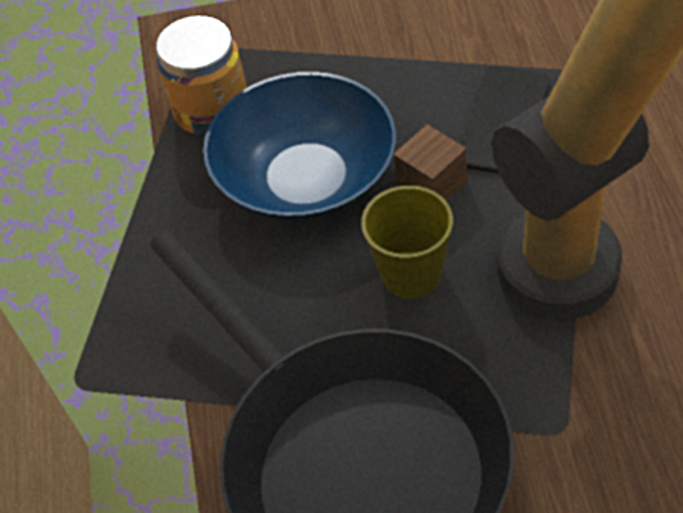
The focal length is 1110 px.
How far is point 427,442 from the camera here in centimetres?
94.6

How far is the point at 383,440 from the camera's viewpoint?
95.2 cm

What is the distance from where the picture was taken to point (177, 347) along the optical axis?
103.7cm

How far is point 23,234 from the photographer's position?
7.822 ft

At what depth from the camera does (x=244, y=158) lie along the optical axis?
1.151 m

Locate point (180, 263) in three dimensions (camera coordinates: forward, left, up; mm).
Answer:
(1009, 142, -7)

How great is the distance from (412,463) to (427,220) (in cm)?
23.3

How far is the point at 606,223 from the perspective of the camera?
1.031 m

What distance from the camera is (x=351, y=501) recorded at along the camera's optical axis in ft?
3.021

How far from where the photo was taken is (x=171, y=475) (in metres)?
2.008

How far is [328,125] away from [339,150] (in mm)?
31

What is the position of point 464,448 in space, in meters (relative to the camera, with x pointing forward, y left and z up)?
(0.939, -0.104, -0.164)
